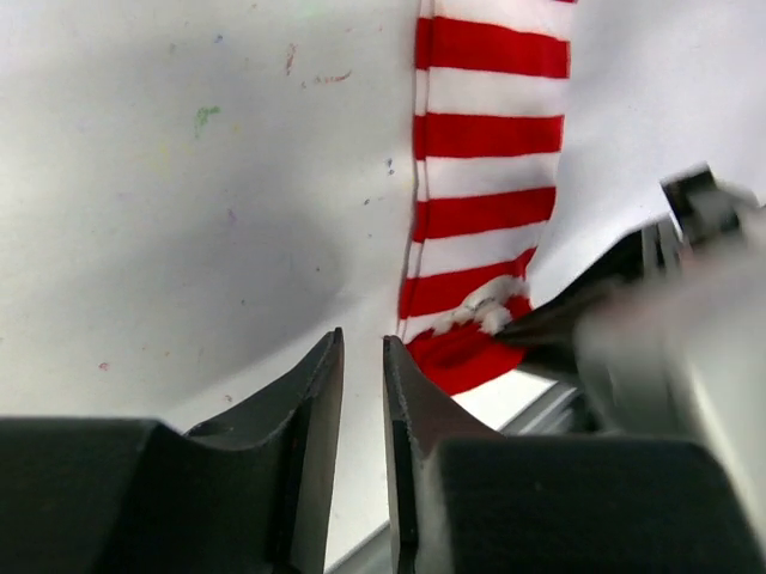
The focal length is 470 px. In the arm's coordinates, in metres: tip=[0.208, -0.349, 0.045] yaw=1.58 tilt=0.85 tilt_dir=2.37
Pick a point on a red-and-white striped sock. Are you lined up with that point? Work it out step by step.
Red-and-white striped sock: pixel (491, 56)
Where the gripper would land, going straight down: (309, 315)
Gap right in the image ≈ 0.079 m
Gap up in the image ≈ 0.094 m
Image right, in the arm's axes = (cos(yaw), sin(yaw)) = (cos(1.58), sin(1.58)) = (-0.009, 1.000)
Image up, in the arm's axes = (-sin(yaw), cos(yaw)) = (-1.000, -0.009)
Move = gap right · image right + gap up · image up = 0.079 · (-0.009, 1.000) + 0.094 · (-1.000, -0.009) = (-0.095, 0.078) m
Target = tip + move = (0.208, -0.349) + (-0.095, 0.078) = (0.113, -0.271) m
Distance to move = √((-0.095)² + 0.078²) = 0.123 m
Lined up (within 0.02 m)? 0.123 ≥ 0.02, so no
